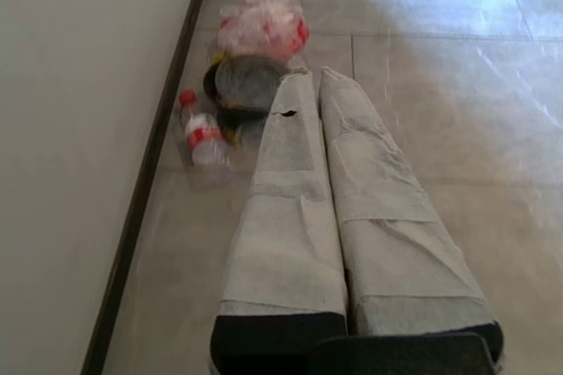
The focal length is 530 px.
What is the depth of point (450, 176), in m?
0.922
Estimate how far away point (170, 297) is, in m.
0.785
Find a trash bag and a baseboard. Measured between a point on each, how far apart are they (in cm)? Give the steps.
Trash bag: pixel (264, 30), depth: about 107.4 cm
Baseboard: pixel (149, 167), depth: about 92.8 cm
Gap across the image: about 33.3 cm
Depth gap = 107.4 - 92.8 = 14.6 cm
Distance = sqrt(gap across the image^2 + depth gap^2) = sqrt(33.3^2 + 14.6^2) = 36.4 cm
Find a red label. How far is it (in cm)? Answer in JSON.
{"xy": [202, 132], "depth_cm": 93.4}
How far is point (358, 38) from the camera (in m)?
1.201
